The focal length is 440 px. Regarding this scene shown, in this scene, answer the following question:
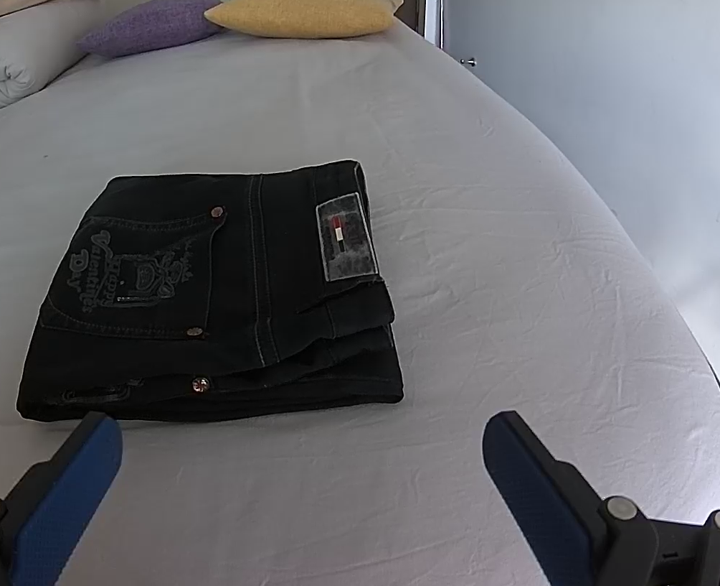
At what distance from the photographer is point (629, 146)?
1.227m

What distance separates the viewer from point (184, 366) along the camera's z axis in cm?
23.4

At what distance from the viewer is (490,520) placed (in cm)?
20.3

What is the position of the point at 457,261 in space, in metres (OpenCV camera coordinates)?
(0.079, -0.025, 0.348)

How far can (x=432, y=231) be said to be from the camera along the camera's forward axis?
376 millimetres

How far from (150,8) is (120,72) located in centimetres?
26.1

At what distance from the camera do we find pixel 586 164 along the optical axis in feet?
4.806

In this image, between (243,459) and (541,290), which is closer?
(243,459)

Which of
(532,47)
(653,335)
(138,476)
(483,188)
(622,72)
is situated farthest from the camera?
(532,47)

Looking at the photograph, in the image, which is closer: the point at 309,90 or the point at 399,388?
the point at 399,388

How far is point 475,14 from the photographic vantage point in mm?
1939

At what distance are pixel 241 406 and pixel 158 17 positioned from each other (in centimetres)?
110.6

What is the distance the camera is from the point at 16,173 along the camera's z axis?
0.488 metres

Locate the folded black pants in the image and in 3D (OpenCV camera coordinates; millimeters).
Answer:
[221, 291], at (-88, -1, 272)

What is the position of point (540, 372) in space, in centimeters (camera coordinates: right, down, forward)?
(11.9, 5.1, 26.8)

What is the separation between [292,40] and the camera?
0.924m

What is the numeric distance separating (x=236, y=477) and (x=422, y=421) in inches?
4.30

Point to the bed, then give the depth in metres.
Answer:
(515,233), 0.374 metres

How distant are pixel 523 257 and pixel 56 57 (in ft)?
3.882
